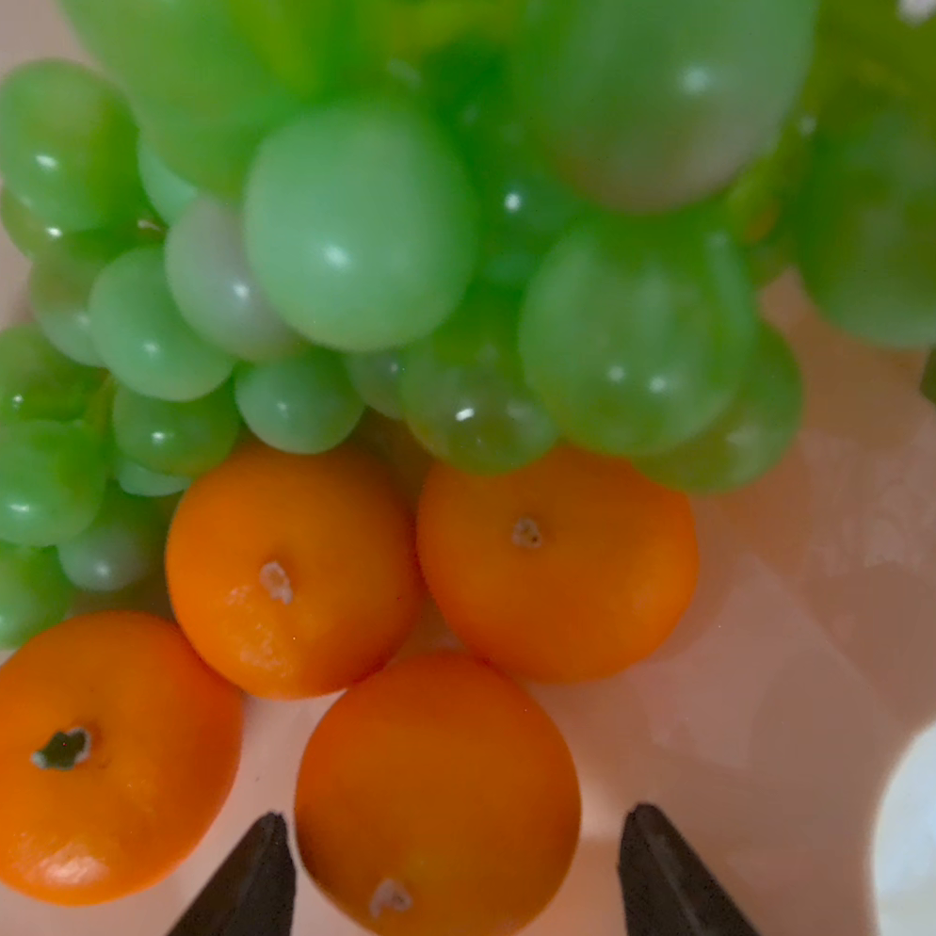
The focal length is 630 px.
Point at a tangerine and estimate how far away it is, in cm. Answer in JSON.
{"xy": [101, 739], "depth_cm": 9.9}
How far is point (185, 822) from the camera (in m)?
0.107
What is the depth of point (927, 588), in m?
0.084
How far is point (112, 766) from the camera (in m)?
0.099
